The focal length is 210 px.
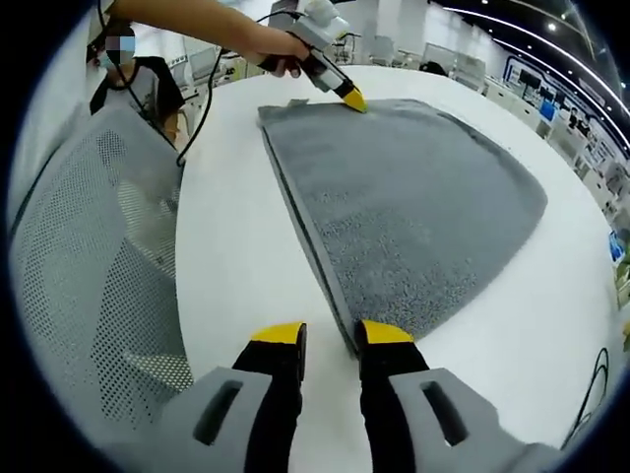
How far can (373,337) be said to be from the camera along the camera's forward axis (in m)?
0.089

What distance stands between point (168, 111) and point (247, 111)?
0.631 metres

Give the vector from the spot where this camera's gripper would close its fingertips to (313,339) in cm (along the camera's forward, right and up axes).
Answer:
(-0.7, -1.9, -1.4)

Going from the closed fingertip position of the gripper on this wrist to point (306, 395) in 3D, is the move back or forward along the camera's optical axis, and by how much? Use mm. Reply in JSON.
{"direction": "back", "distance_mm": 30}

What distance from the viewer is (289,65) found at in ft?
0.806

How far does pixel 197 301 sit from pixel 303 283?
8.6 cm

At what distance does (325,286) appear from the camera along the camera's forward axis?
5.62 inches

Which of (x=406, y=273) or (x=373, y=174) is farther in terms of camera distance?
(x=373, y=174)

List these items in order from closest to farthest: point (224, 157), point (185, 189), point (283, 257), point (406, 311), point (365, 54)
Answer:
1. point (406, 311)
2. point (283, 257)
3. point (185, 189)
4. point (224, 157)
5. point (365, 54)

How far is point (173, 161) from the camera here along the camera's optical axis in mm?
226

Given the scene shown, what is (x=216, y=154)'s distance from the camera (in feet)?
0.819

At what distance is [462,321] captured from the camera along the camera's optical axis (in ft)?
0.394

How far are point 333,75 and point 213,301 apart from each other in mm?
311

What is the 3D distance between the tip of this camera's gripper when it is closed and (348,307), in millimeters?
7

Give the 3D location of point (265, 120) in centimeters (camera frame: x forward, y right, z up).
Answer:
(30.2, -10.0, 18.1)

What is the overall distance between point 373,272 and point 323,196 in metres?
0.085

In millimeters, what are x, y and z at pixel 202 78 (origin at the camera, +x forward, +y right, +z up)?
(2255, -1996, 2461)

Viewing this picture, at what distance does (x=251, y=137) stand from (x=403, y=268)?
0.263 metres

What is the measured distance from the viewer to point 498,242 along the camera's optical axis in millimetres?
158

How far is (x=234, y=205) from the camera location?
190 mm

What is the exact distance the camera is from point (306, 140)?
25.6 centimetres

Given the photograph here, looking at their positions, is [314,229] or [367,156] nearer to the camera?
[314,229]

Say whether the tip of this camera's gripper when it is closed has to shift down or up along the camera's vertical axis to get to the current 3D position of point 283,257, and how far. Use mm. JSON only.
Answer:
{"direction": "up", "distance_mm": 34}

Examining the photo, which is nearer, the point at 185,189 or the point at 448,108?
the point at 185,189

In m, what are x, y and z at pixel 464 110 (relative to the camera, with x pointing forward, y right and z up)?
(0.395, 0.368, 0.317)

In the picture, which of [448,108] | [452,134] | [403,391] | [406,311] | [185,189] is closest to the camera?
[403,391]

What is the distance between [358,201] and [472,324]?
0.146 metres
